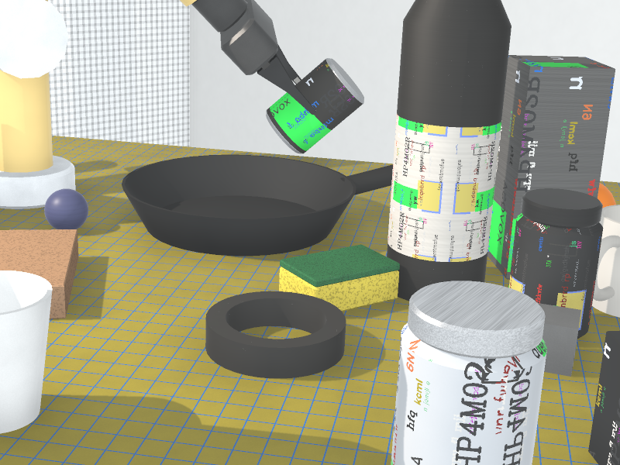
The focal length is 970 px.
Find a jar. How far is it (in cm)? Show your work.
Position in the image: (558, 249)
Endpoints: (548, 304), (564, 189)
Span in the image = √((564 - 548)² + (304 - 189)²) = 116 px
Real span ≈ 9.4 cm
Depth = focal length · real span / span in the image = 970 · 9.4 / 116 = 78.6 cm
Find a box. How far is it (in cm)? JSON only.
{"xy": [547, 136], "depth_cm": 85.0}
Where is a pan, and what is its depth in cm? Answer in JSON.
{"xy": [244, 198], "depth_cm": 109.0}
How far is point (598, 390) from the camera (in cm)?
59.2
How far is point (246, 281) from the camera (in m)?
0.859
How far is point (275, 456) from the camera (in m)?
0.588
